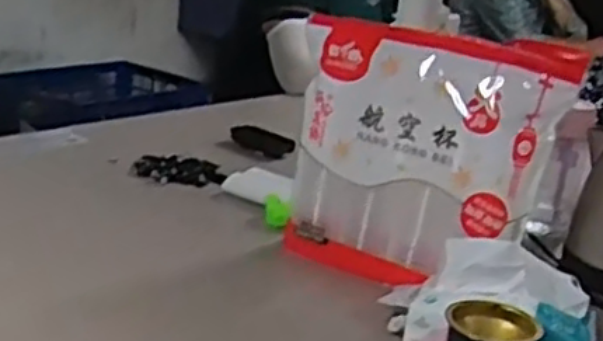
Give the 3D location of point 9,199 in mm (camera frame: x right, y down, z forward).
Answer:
(-394, 41, 1255)

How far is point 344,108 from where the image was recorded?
1019 mm

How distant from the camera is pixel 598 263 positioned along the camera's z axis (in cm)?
102.5

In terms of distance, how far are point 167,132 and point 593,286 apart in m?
0.711

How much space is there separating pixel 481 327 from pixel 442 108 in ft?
0.953

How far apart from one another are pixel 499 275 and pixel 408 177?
237 mm

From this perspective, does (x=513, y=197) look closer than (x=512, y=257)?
No

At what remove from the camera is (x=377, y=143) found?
100.2 cm

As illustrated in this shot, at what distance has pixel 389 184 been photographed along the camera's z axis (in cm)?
100.1

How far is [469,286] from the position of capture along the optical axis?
0.790 meters

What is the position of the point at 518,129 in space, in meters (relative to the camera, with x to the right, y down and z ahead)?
(0.222, -0.042, 0.929)

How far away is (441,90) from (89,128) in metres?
0.667

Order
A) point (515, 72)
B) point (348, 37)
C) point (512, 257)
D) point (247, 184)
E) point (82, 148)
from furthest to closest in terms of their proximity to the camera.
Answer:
1. point (82, 148)
2. point (247, 184)
3. point (348, 37)
4. point (515, 72)
5. point (512, 257)

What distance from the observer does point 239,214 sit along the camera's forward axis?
1.175 meters

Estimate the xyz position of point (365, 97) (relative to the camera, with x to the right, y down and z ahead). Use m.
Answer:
(0.070, -0.080, 1.006)

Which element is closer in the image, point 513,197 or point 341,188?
point 513,197

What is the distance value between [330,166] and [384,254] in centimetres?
11.8

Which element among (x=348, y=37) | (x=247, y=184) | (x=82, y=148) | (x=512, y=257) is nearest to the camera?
(x=512, y=257)

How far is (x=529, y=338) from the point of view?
2.297ft

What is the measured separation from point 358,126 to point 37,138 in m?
0.586

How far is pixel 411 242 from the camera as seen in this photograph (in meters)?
0.998

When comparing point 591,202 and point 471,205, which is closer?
point 471,205

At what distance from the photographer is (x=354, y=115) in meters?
1.014
